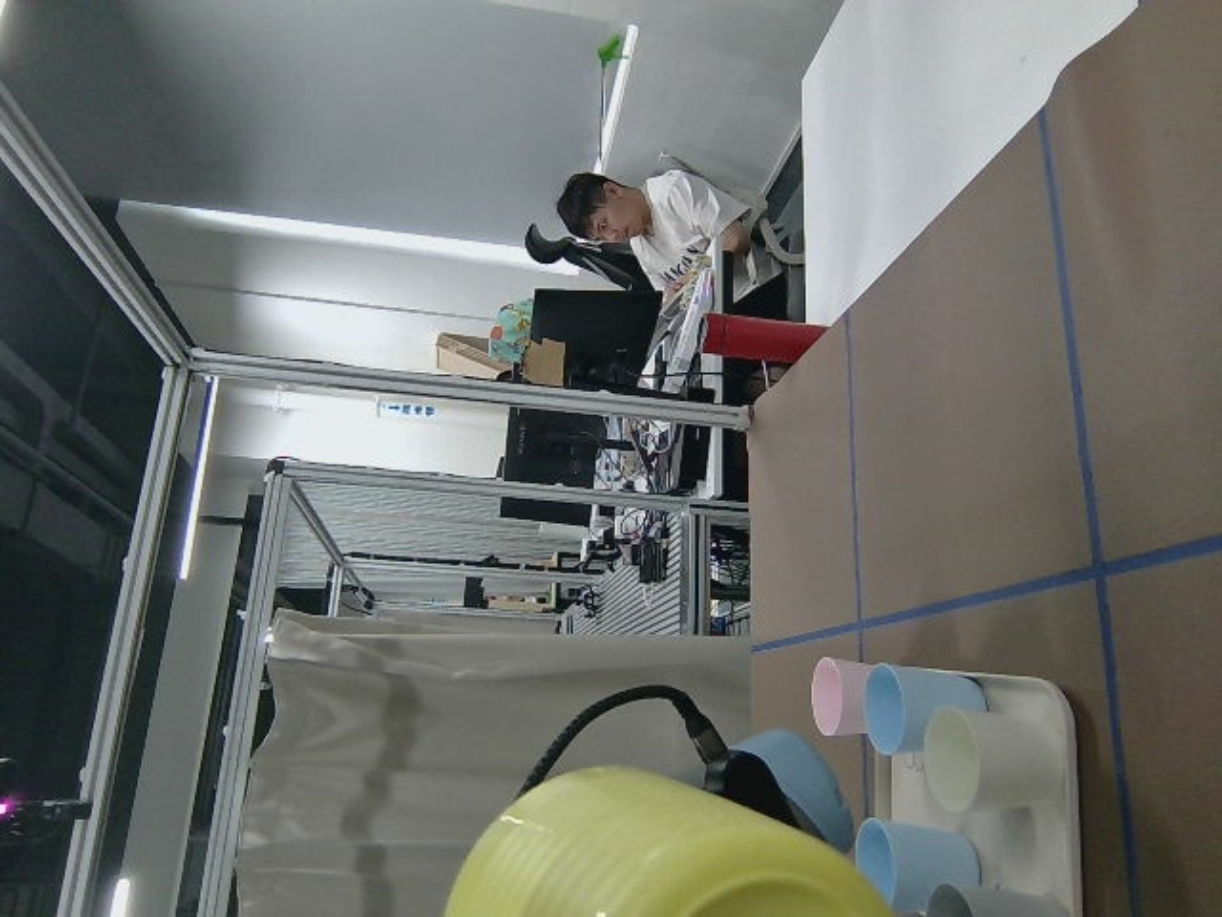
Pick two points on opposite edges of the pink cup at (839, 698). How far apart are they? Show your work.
True span ~ 7.0 cm
Edge pixels: (836, 733), (843, 659)
Span in the image = sqrt((843 - 836)**2 + (733 - 659)**2) = 74 px
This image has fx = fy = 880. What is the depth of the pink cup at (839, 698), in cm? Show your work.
Depth = focal length * true span / span in the image = 880 * 7.0 / 74 = 83.2 cm
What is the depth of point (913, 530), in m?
0.92
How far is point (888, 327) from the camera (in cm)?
101.2
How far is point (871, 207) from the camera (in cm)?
133.3
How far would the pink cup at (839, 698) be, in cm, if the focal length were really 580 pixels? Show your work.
Depth = focal length * true span / span in the image = 580 * 7.0 / 74 = 54.9 cm
